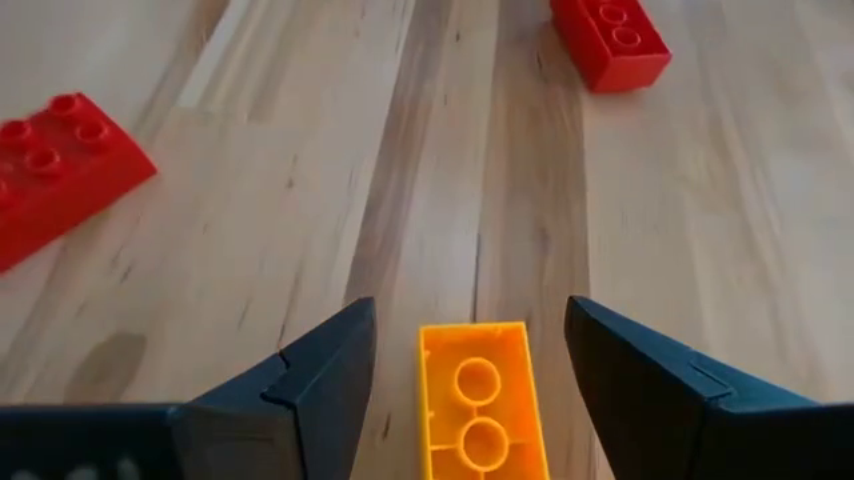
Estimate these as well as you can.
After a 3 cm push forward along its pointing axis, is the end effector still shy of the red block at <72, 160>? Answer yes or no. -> Yes.
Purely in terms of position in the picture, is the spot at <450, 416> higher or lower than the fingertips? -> Lower.
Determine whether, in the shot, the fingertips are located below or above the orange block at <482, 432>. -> Above.
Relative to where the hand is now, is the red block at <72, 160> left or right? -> Left.
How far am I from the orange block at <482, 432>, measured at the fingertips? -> 3.3 cm.
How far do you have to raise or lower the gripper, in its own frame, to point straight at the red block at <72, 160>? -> Up 3.2 cm.
